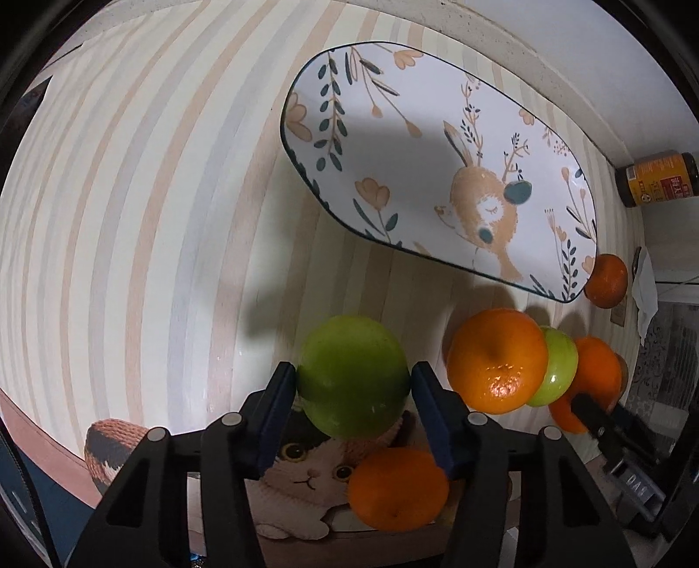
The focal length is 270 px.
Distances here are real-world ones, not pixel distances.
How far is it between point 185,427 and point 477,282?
21.7 centimetres

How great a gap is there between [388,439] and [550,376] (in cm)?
11.7

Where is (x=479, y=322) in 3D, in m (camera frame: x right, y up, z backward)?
(0.072, -0.014, -0.137)

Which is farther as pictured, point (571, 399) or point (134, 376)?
point (571, 399)

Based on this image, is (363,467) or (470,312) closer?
(363,467)

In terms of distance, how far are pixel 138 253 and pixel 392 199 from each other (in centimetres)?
15.7

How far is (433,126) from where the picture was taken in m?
0.150

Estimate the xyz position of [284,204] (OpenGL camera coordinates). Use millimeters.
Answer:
(-38, 52, -142)

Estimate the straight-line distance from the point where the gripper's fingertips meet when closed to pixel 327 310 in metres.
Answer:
0.036

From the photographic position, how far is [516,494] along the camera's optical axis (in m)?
0.200

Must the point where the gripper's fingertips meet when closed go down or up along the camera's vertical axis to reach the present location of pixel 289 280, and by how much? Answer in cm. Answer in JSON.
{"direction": "up", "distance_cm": 4.4}

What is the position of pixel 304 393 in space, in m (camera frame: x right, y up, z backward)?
(-0.020, -0.041, -0.108)

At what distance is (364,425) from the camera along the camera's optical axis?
101 mm

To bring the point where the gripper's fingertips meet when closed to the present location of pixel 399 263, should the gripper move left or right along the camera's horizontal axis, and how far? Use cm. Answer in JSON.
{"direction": "right", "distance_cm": 2.9}

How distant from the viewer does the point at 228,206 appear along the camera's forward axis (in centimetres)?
13.5

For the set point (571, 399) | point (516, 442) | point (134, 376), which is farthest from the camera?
point (571, 399)

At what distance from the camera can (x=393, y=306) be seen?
15.7 centimetres

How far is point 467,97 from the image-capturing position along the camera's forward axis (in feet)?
0.484

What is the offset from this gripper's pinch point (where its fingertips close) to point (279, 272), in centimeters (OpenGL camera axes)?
(-3.9, 4.8, -1.3)

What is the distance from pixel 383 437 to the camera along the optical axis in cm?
16.0

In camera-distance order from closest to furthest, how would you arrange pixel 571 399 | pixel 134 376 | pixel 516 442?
pixel 516 442 → pixel 134 376 → pixel 571 399

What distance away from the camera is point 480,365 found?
0.126 meters

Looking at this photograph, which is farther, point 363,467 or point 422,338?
point 422,338

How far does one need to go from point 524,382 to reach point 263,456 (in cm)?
13.0

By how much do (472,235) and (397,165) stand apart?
0.210 ft

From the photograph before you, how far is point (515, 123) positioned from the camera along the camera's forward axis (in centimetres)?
15.6

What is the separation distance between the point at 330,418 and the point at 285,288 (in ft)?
0.244
